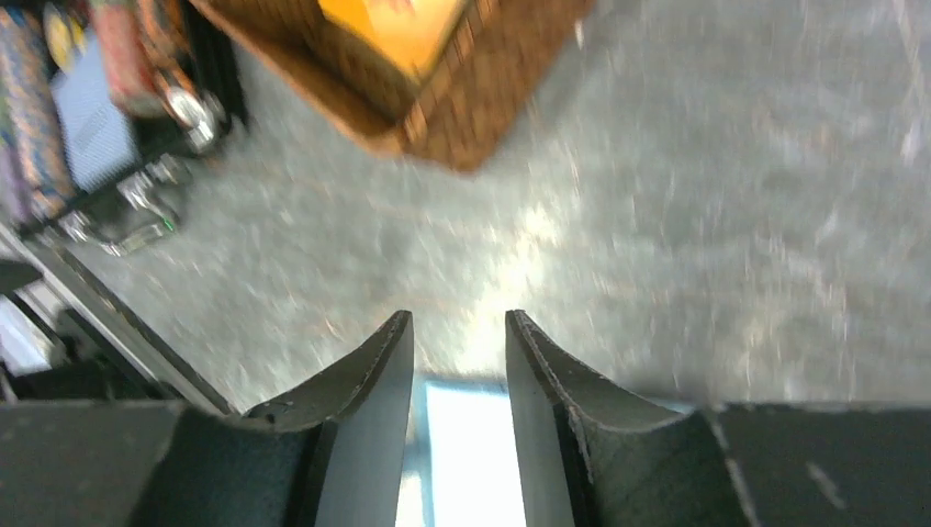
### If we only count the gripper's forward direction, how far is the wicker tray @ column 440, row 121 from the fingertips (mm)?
89

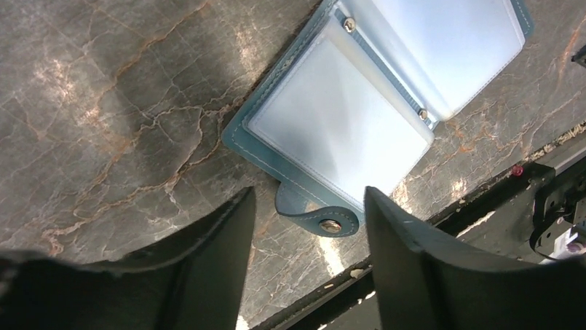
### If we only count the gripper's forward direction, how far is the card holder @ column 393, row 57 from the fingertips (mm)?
55

